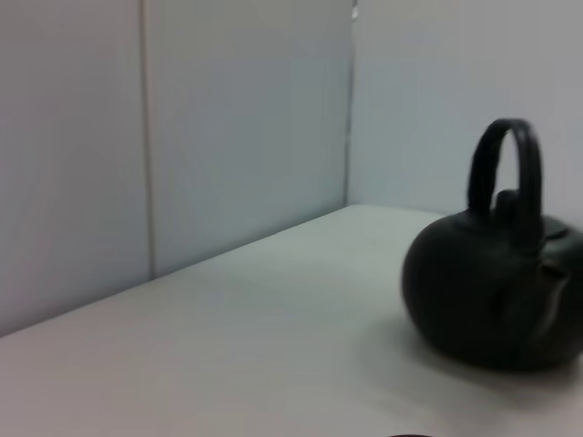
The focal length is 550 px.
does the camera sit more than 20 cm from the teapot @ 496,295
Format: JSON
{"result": true}
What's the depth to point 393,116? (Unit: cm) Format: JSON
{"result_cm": 79.8}
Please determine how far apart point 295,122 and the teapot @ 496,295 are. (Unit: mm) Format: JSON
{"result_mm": 432}
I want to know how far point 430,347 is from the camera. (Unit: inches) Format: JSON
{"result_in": 15.4}
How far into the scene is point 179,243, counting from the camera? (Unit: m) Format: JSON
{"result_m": 0.558}
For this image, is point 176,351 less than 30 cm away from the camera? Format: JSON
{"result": false}
